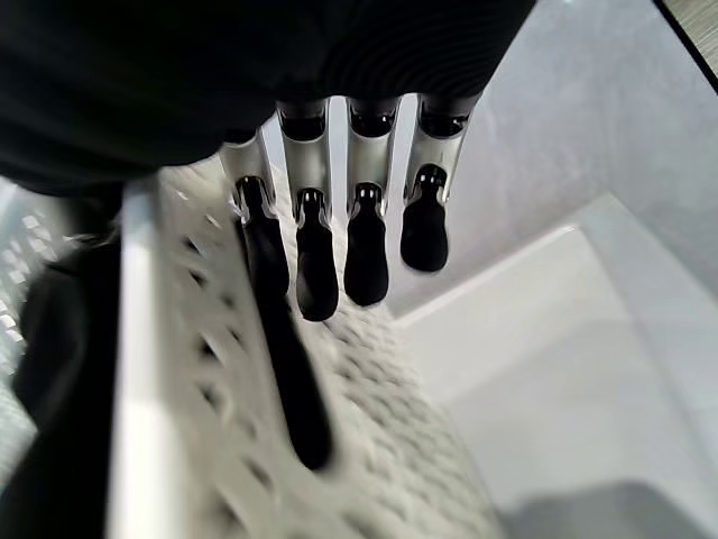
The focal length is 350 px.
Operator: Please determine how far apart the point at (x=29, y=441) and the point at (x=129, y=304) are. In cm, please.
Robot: 4.2 centimetres.
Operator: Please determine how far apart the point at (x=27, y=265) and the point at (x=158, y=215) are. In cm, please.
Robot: 4.6 centimetres.
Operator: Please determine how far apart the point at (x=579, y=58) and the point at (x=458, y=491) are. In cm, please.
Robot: 37.0 centimetres.
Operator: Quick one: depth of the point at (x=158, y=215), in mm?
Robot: 79 millimetres.
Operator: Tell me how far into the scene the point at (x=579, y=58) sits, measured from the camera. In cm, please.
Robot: 31.6 centimetres.
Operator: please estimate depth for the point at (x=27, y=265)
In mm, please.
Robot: 93 millimetres.
